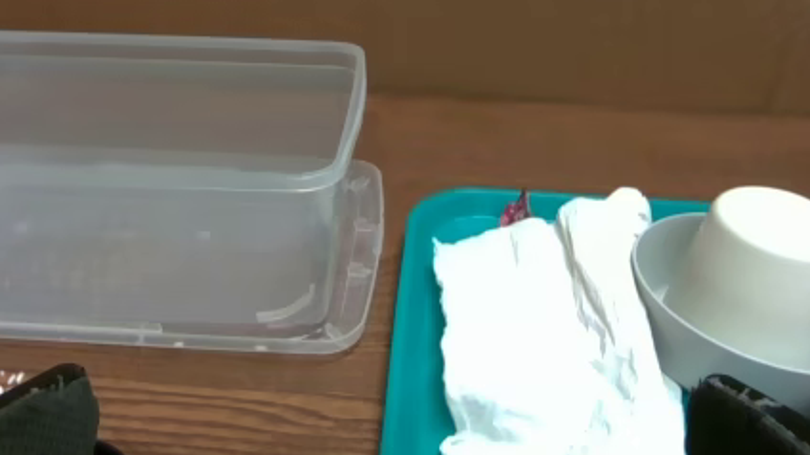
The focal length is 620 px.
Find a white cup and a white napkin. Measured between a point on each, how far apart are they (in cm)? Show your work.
White cup: at (751, 293), depth ≈ 27.0 cm
White napkin: at (566, 404), depth ≈ 27.5 cm
Difference in the image plane ≈ 9.4 cm
Depth difference = 27.5 - 27.0 = 0.5 cm
Total distance = √(difference in the image plane² + depth difference²) = √(9.4² + 0.5²) = 9.4 cm
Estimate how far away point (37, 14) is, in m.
0.61
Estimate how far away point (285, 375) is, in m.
0.31
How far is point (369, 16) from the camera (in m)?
0.58
